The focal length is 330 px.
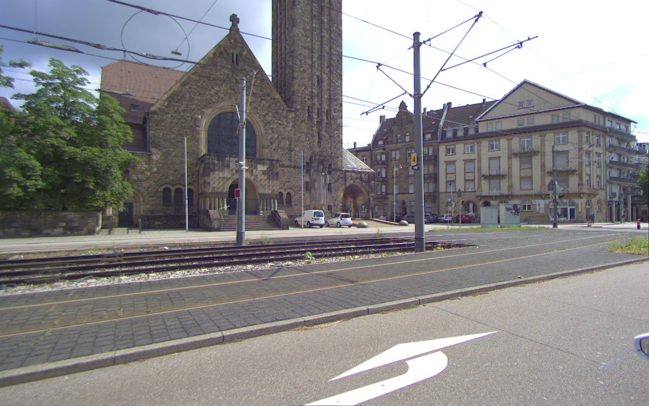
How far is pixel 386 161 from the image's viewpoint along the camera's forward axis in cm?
7359

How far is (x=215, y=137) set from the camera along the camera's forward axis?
35562 millimetres

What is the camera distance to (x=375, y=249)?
40.7 ft

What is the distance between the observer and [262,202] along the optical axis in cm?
3397

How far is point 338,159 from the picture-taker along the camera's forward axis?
42.9 m

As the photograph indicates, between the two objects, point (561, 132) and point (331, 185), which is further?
point (561, 132)

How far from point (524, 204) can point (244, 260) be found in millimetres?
61643

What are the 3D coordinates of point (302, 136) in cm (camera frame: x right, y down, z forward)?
(-303, -793, 4010)

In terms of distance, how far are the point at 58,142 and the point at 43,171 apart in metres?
2.13

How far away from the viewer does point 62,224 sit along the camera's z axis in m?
23.1

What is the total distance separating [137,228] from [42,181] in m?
7.03

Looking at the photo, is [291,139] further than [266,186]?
Yes

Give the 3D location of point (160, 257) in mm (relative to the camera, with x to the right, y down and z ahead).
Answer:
(-5671, 1693, 11320)

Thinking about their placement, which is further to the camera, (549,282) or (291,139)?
(291,139)

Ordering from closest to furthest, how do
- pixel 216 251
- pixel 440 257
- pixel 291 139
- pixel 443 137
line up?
pixel 440 257, pixel 216 251, pixel 291 139, pixel 443 137

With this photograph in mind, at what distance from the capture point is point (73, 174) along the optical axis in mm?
22683

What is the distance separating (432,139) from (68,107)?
59.6 m

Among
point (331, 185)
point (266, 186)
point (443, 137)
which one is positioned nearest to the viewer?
point (266, 186)

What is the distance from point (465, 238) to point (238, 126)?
456 inches

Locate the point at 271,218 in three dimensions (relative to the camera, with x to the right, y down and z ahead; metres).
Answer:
(-5.41, 1.24, 32.72)

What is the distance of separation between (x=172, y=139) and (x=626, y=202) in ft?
266

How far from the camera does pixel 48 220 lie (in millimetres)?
22668

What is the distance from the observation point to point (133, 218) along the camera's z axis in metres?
31.1
